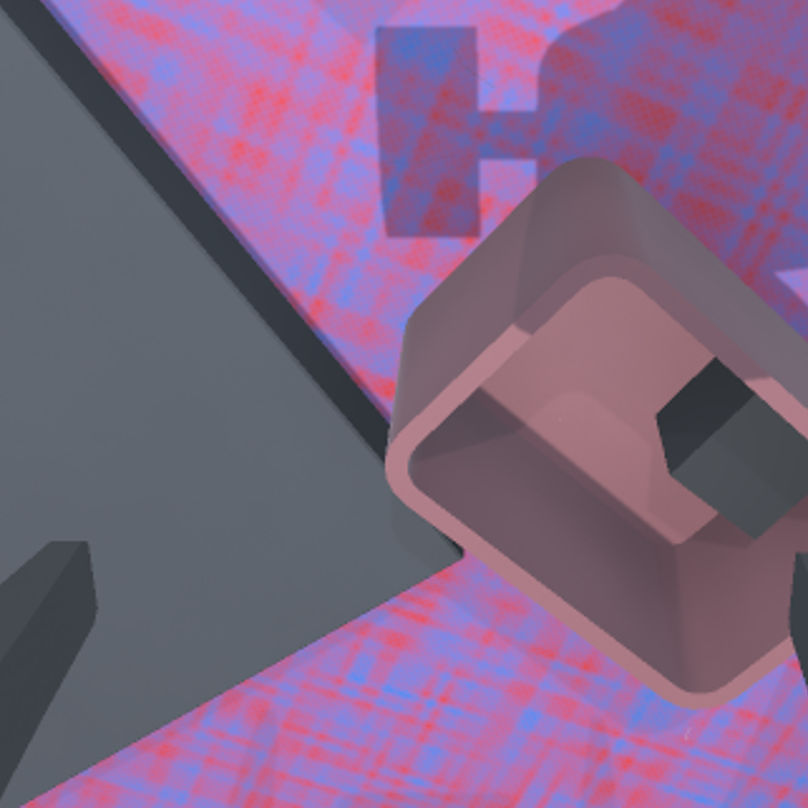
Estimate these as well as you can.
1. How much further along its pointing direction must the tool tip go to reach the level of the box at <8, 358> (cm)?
15.6 cm
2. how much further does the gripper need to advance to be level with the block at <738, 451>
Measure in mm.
152 mm
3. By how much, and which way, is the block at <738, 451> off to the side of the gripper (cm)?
6.3 cm right
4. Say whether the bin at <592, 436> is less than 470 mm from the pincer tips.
Yes
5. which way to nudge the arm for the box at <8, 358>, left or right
Left
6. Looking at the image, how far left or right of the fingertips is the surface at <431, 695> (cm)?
2.0 cm left
